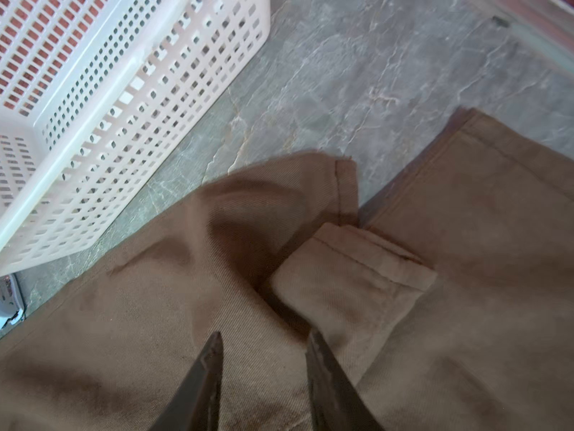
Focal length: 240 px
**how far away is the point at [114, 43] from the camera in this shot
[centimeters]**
25.7 centimeters.

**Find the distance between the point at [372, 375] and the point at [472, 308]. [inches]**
2.7 inches.

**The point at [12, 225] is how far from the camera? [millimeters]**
132 millimeters.

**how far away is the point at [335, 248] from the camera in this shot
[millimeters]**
165 millimeters.

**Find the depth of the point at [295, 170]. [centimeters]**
18.6 centimeters.

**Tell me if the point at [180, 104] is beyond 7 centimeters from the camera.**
Yep.

